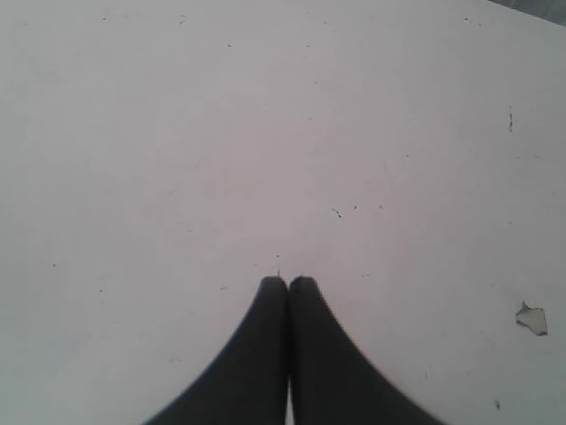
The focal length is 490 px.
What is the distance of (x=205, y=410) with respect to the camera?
0.221ft

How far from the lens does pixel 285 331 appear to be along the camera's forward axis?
92 millimetres

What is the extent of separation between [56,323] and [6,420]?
48 millimetres

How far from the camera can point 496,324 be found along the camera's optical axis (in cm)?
31.1

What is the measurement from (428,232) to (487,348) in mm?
85

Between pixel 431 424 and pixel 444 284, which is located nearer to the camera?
pixel 431 424

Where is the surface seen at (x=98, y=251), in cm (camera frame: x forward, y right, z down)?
(28.6, -10.7, 2.2)

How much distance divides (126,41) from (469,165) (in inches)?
12.37

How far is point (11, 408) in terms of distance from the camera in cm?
22.8

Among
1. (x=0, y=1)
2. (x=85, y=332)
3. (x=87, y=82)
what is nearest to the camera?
(x=85, y=332)

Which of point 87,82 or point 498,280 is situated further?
point 87,82

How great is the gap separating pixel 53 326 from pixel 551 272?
0.320m

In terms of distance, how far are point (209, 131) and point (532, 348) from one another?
0.261 meters

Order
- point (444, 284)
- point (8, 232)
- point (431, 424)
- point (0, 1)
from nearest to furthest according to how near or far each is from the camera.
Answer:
point (431, 424) < point (8, 232) < point (444, 284) < point (0, 1)

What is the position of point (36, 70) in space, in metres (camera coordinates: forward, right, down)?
(0.375, -0.191, -0.110)

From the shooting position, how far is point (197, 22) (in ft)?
1.528

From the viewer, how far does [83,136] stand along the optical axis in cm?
34.1

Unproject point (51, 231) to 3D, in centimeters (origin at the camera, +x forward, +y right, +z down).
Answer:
(28.8, -13.5, 1.1)

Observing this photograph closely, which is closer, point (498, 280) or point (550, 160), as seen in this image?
point (498, 280)

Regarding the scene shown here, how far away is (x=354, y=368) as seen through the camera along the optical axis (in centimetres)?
7.9

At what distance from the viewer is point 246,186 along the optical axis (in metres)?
0.341

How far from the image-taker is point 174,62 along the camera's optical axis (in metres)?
0.418

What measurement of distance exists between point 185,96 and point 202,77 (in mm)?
31
